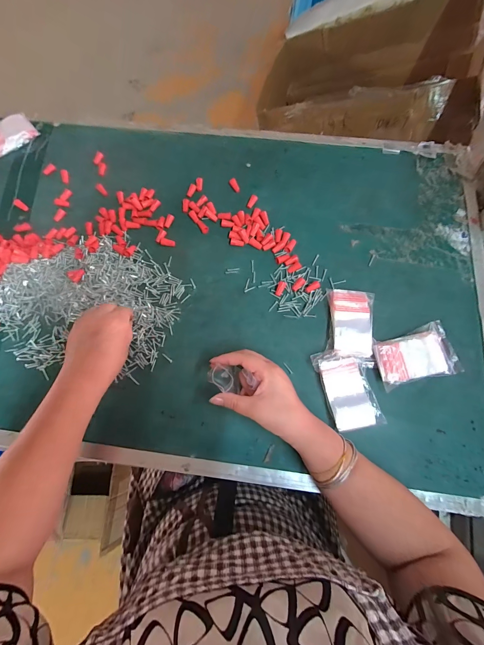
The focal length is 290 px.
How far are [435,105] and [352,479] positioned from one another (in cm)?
97.4

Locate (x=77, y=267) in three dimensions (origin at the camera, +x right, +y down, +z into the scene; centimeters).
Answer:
(-26.6, -8.9, 46.2)

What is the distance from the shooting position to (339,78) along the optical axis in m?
1.11

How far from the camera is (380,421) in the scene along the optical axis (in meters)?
0.38

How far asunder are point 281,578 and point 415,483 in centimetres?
23.2

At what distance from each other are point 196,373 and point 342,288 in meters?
0.26

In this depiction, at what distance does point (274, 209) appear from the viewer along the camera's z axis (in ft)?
1.62

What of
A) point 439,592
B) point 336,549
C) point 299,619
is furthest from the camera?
point 336,549

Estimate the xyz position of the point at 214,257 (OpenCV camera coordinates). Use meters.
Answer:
(-0.046, -0.108, 0.472)

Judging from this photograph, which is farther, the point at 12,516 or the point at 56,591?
the point at 56,591

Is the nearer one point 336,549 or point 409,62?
point 336,549

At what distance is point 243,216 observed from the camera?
19.02 inches

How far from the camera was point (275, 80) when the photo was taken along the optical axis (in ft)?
3.72

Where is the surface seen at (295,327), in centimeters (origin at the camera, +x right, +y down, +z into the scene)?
(8.1, 0.7, 43.5)

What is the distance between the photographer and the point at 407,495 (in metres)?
0.32

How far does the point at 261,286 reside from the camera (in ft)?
1.48

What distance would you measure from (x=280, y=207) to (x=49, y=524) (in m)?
0.53

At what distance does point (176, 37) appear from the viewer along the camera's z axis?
1.87 m

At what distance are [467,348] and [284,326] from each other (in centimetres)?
27.5

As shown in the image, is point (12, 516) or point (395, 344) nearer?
point (12, 516)

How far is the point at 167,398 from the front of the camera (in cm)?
41.0

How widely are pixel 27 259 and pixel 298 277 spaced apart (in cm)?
43.6

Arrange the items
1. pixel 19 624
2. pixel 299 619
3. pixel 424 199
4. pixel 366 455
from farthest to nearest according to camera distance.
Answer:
pixel 424 199
pixel 366 455
pixel 19 624
pixel 299 619
